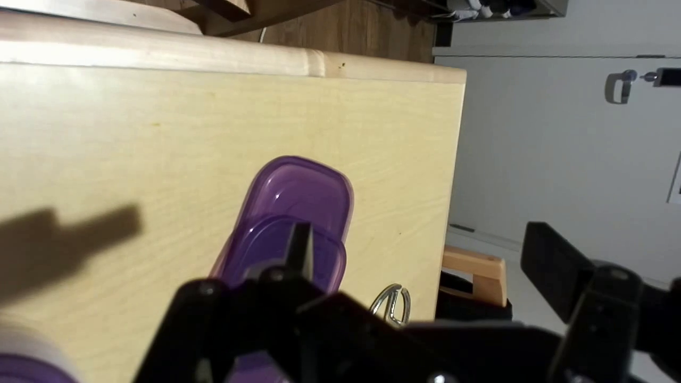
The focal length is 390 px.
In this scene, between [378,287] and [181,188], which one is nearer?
[181,188]

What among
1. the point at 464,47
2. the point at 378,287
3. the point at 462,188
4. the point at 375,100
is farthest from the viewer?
the point at 462,188

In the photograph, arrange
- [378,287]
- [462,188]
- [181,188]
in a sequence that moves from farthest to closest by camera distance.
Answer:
[462,188]
[378,287]
[181,188]

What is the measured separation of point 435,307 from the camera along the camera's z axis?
79.3 cm

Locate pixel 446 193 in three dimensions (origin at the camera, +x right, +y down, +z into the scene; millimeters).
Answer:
(187, 3, 706)

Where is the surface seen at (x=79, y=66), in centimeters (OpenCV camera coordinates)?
(-15.3, -7.3, 22.8)

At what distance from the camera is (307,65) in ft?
1.210

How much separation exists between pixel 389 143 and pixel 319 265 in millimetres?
194

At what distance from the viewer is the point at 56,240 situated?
0.238 meters

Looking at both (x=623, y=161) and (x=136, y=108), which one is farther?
(x=623, y=161)

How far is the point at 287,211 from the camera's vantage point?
37.8 centimetres

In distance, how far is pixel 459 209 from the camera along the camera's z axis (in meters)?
2.230

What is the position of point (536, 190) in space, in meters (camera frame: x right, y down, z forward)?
(0.980, -0.010, 1.988)

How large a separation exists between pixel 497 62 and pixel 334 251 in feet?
5.983

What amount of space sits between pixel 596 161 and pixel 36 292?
2103 mm

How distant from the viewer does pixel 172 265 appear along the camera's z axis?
30.3cm

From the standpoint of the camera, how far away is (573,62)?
174.3cm

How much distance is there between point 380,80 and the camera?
1.524ft

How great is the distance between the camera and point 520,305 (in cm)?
174.8

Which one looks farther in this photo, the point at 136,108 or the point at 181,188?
the point at 181,188

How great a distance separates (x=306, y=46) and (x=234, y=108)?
1330 millimetres

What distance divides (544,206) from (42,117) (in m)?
2.132

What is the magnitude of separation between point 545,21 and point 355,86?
1.702 metres
